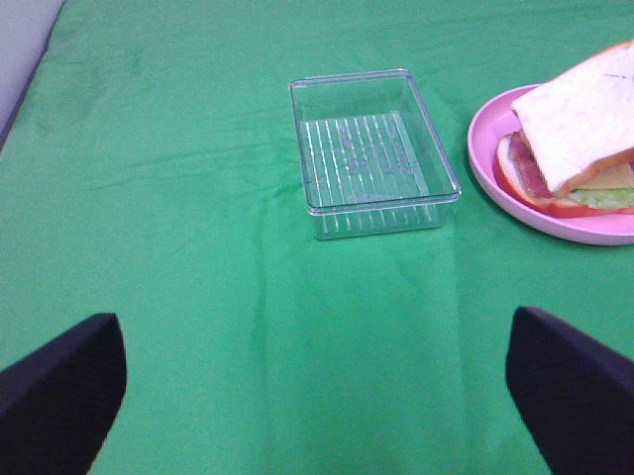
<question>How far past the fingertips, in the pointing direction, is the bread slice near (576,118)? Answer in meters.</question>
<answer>Approx. 0.332 m.</answer>
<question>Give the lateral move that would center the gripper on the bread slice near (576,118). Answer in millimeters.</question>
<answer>My estimate is 234 mm to the right.</answer>
